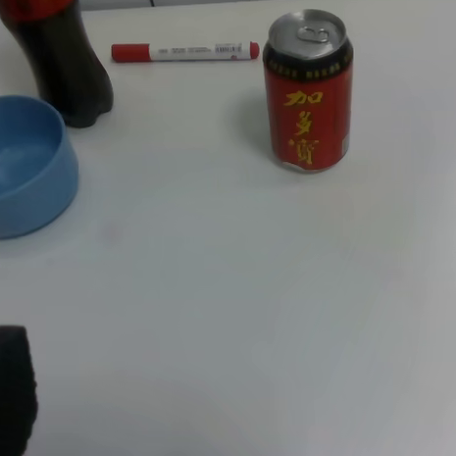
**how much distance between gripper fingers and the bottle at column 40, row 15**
The distance from the fingertips to the bottle at column 40, row 15 is 414 mm.

